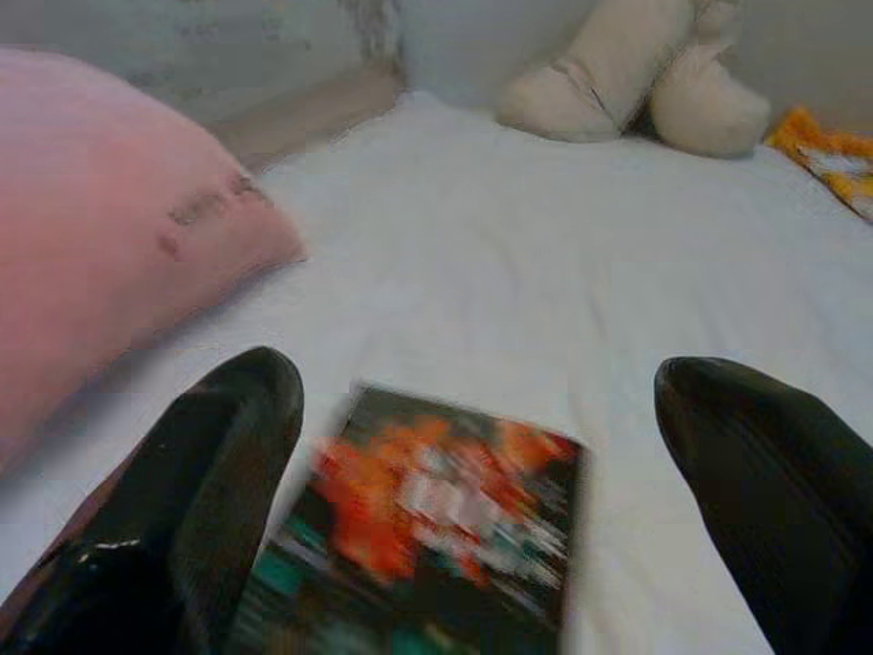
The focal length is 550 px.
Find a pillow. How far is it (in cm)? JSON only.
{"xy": [587, 96], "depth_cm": 94.4}
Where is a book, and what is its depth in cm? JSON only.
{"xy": [423, 542], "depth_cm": 25.7}
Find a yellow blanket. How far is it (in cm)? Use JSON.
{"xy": [838, 157], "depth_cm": 93.3}
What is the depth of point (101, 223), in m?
0.30
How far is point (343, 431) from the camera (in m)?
0.31
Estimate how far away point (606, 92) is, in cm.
94.1
